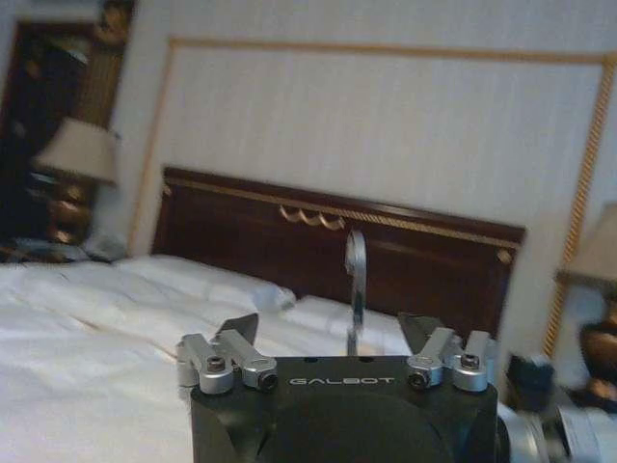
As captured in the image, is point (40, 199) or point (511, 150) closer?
point (511, 150)

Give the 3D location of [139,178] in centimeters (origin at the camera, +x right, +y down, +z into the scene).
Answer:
(-109.1, -36.6, 240.6)

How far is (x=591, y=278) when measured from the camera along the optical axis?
1304 mm

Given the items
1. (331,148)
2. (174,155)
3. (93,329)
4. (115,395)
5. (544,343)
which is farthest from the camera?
(174,155)

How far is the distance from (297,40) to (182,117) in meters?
0.829

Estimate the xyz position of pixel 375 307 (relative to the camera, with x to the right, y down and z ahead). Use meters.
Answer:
(0.312, 0.341, 1.838)

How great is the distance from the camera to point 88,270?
146.7 cm

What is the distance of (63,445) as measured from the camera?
0.536m

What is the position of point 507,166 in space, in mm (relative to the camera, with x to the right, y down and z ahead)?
(897, -320, 1728)

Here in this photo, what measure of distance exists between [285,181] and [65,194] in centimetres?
133.7

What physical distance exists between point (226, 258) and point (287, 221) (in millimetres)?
418

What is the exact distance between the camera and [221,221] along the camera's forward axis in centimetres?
213.3

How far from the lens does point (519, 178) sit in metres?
1.708

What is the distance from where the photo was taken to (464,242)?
1715 millimetres

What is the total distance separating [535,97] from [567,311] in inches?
37.59

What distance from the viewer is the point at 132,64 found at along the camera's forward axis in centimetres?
249.3

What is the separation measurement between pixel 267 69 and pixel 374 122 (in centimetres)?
71.2

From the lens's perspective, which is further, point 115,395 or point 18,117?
point 18,117

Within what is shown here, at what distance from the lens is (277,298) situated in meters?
1.889

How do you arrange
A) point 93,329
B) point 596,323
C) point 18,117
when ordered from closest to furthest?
point 93,329 < point 596,323 < point 18,117

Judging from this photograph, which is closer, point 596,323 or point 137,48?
point 596,323

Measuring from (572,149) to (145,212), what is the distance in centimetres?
231.0

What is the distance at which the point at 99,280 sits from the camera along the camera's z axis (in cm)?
134.1
